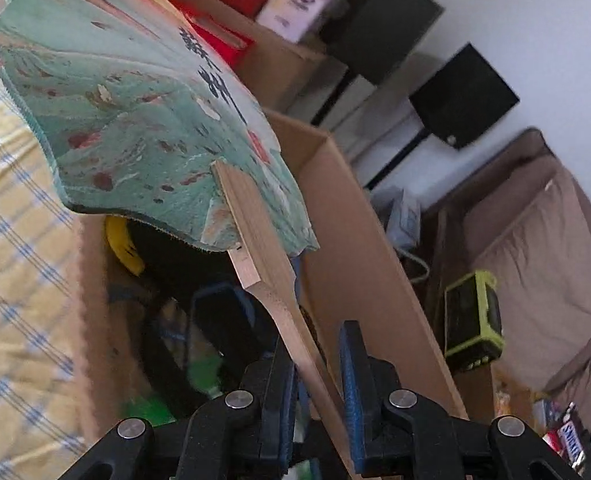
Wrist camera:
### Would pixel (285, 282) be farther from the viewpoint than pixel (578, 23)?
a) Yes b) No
b) No

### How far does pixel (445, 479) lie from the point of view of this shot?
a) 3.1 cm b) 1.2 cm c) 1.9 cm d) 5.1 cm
d) 5.1 cm

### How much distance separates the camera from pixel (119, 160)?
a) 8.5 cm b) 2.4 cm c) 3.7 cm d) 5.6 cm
a) 8.5 cm

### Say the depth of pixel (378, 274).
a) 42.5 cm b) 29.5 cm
b) 29.5 cm

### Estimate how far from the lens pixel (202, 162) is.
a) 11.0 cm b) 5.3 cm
a) 11.0 cm

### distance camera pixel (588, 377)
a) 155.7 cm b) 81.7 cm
b) 81.7 cm

